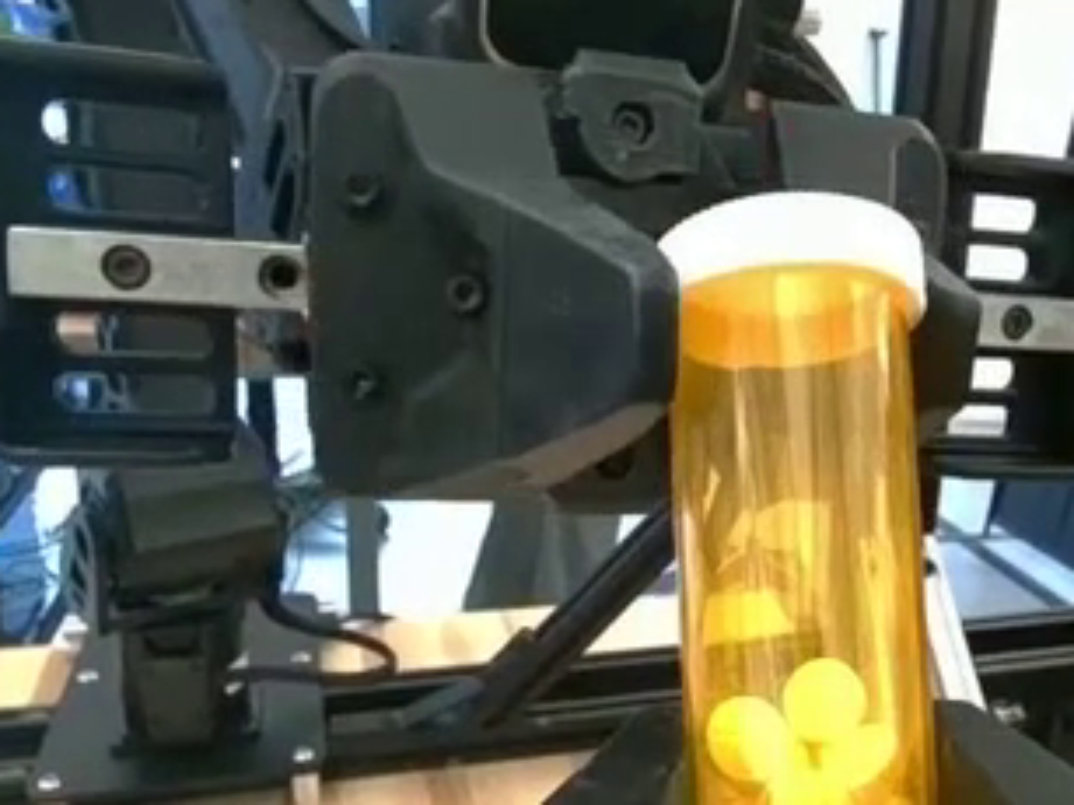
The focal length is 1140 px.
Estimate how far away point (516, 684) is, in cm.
57.4
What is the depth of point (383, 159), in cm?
14.1
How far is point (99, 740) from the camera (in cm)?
52.8
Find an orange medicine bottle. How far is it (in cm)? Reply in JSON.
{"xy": [795, 260], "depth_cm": 9.7}
